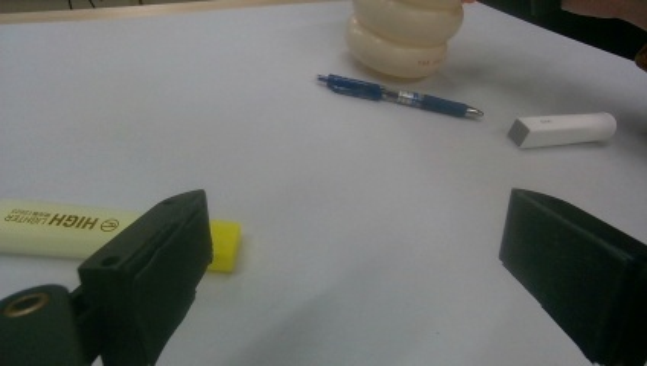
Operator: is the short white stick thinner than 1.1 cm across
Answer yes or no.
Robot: no
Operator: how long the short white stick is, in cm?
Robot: 9.2
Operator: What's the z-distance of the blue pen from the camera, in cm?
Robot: 28.3
